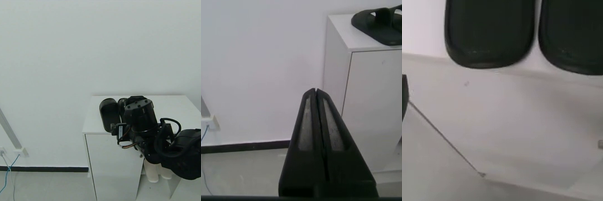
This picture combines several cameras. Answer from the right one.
In camera coordinates, the black slippers at (493, 0) have a depth of 259 millimeters.
The point at (520, 36) appears at a camera distance of 244 millimeters.
The point at (564, 112) appears at a camera distance of 318 millimeters.
In camera coordinates, the point at (412, 134) has a depth of 1073 millimeters.
The depth at the point at (408, 144) is 1065 millimeters.
